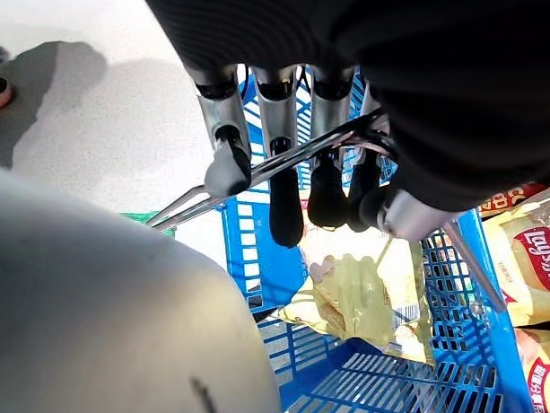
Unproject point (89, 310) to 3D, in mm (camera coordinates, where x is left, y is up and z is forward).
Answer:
(47, -26, 70)

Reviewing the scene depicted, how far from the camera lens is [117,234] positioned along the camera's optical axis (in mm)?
92

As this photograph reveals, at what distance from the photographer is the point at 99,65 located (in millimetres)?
863

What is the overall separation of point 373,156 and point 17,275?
0.131 meters

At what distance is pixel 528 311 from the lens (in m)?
0.392

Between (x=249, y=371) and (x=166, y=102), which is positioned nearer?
(x=249, y=371)

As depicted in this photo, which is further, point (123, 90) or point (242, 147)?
point (123, 90)

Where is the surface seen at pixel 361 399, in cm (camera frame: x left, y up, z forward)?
(-9.3, -21.0, 29.0)

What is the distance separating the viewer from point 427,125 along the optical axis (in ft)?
0.197

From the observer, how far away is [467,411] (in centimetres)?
23.1

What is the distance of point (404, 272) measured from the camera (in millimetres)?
296

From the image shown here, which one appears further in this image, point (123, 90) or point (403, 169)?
point (123, 90)

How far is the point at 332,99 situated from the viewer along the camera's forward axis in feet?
0.396

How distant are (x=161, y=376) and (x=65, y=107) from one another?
976 mm

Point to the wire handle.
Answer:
(257, 174)

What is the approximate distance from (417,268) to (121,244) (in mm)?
285

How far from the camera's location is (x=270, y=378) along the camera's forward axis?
123mm

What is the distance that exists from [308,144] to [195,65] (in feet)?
0.177
